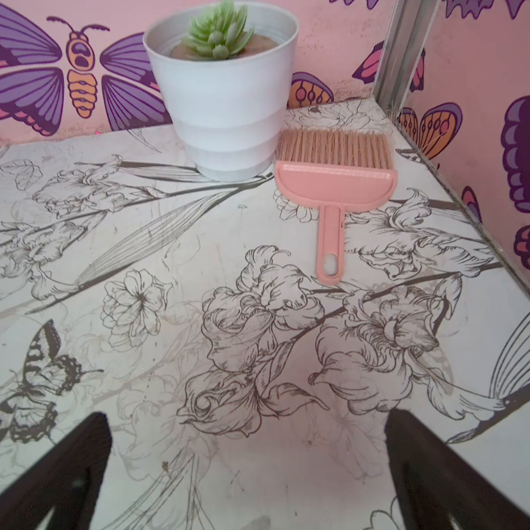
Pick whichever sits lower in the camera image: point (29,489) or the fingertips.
point (29,489)
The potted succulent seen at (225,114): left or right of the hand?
left
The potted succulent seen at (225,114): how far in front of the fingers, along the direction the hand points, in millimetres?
199 millimetres
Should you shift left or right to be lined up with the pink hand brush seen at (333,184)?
right
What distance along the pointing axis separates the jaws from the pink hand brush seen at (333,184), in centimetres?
23 centimetres
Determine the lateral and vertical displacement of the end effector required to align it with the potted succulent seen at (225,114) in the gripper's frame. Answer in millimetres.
left by 20 millimetres and up by 78 millimetres
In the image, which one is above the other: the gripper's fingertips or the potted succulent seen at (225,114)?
the potted succulent seen at (225,114)
